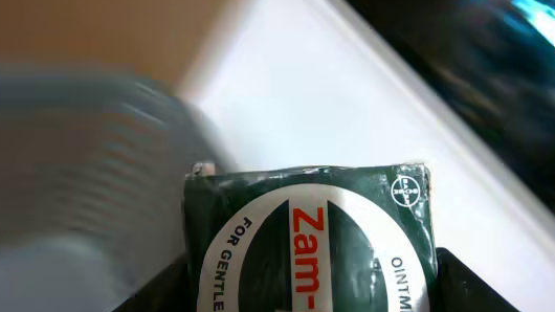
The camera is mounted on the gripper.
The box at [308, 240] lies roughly 2.9 centimeters from the fingertips.
